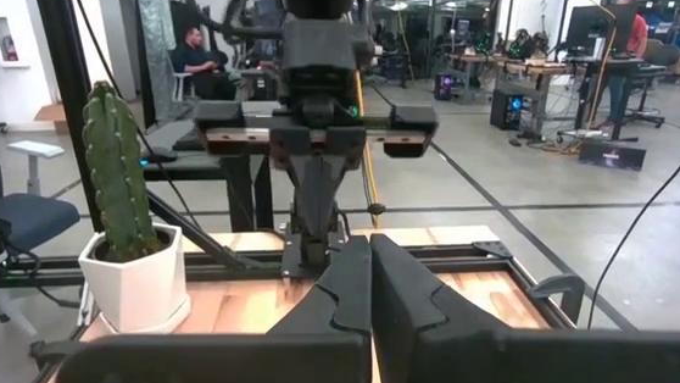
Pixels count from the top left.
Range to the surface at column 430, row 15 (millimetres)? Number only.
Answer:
6234
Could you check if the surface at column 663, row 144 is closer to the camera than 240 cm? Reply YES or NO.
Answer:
NO
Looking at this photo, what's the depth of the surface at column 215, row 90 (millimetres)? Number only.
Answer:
4586
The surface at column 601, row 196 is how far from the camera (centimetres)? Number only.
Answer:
322.7
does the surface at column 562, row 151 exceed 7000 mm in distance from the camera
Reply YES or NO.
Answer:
NO
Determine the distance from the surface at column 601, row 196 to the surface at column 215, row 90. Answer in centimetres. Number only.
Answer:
404.1
